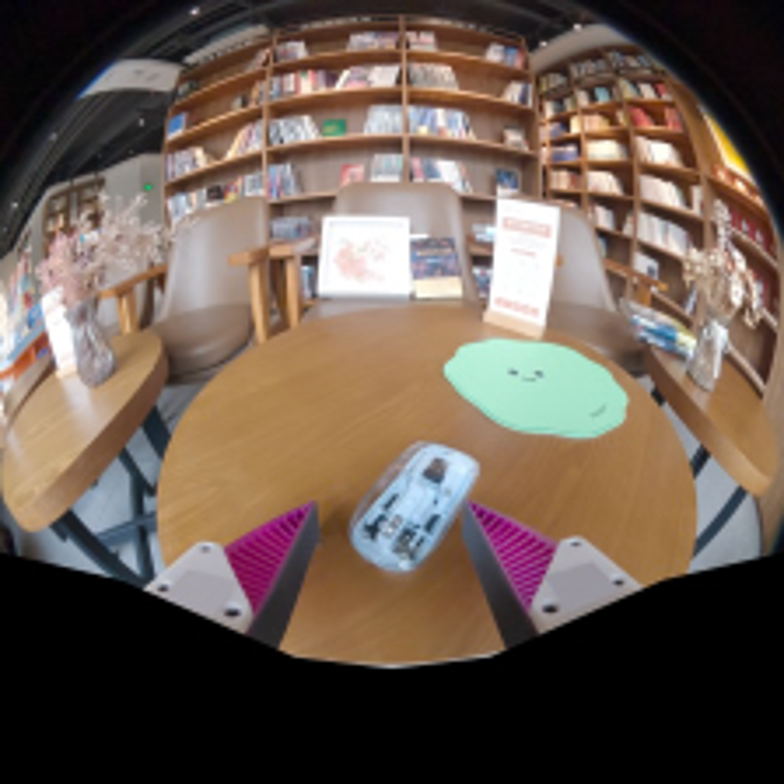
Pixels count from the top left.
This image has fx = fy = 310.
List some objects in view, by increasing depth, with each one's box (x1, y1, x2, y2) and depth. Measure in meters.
- green mouse pad: [444, 340, 626, 438]; 0.339 m
- white sign stand: [483, 200, 560, 340]; 0.461 m
- brown leather chair: [108, 196, 270, 385]; 0.901 m
- book: [410, 234, 462, 298]; 0.924 m
- white framed picture: [318, 214, 413, 298]; 0.926 m
- brown leather chair: [304, 182, 480, 318]; 0.949 m
- brown leather chair: [546, 203, 644, 378]; 0.997 m
- book: [497, 168, 522, 196]; 1.618 m
- book: [340, 164, 364, 186]; 1.676 m
- book: [472, 266, 494, 301]; 1.910 m

